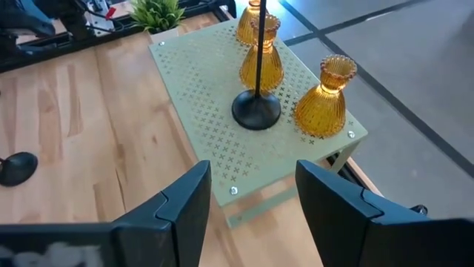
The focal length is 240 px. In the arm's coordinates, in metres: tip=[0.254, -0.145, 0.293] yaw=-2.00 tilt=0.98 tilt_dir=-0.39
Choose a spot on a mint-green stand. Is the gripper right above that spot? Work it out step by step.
Mint-green stand: at (215, 96)
Where the gripper would land: (256, 264)
Error right in the picture ≈ -0.052 m
Error up in the picture ≈ 0.204 m
Picture right, in the arm's axes = (cos(yaw), sin(yaw)) = (cos(-2.00), sin(-2.00)) = (-0.416, -0.909)
Picture up, in the arm's axes = (-sin(yaw), cos(yaw)) = (0.909, -0.416)
Move = error right × picture right + error up × picture up = -0.052 × (-0.416, -0.909) + 0.204 × (0.909, -0.416) = (0.207, -0.038) m
Target = tip + move = (0.254, -0.145) + (0.207, -0.038) = (0.461, -0.183) m
Distance to move = √(0.207² + (-0.038)²) = 0.210 m
Lined up (within 0.02 m)? 0.210 ≥ 0.02, so no
